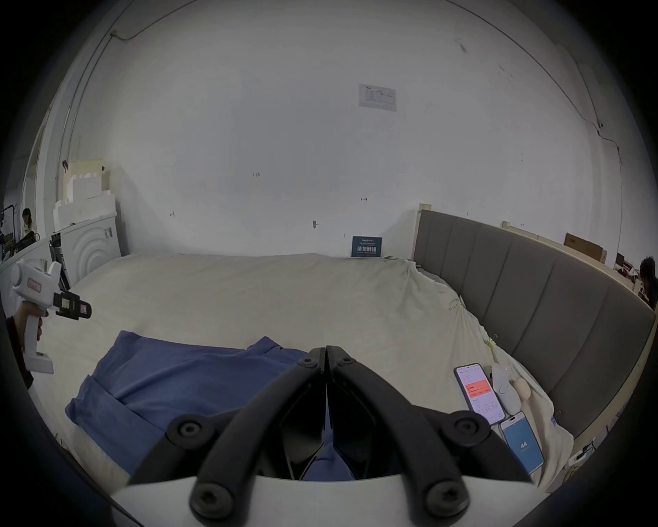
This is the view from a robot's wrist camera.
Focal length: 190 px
Is the point at column 248, row 334 in excess of 100 centimetres from the lens?
(a) No (b) Yes
a
Determine the distance from the point at column 499, row 252 to the point at column 406, row 286.
(a) 57 centimetres (b) 89 centimetres (c) 139 centimetres (d) 37 centimetres
d
What distance is there between the point at column 248, row 334 and the point at column 203, row 145?
(a) 73 centimetres (b) 113 centimetres (c) 176 centimetres
b
Report the depth value at the point at column 406, row 286.
(a) 71 centimetres (b) 141 centimetres (c) 198 centimetres (d) 100 centimetres
a
How far away from the viewer does the point at column 311, row 138 sit?
(a) 16 centimetres (b) 51 centimetres (c) 91 centimetres (d) 29 centimetres
c
Which is nearer to the camera, would you say: the point at column 446, row 235 or the point at column 203, row 145?
(a) the point at column 203, row 145 (b) the point at column 446, row 235
b
Depth estimate for the point at column 470, row 248, please.
(a) 26 centimetres (b) 57 centimetres (c) 123 centimetres
b
How far away does the point at column 499, row 252 sit from the point where this was shot?
(a) 42 centimetres (b) 25 centimetres (c) 123 centimetres (d) 72 centimetres
a
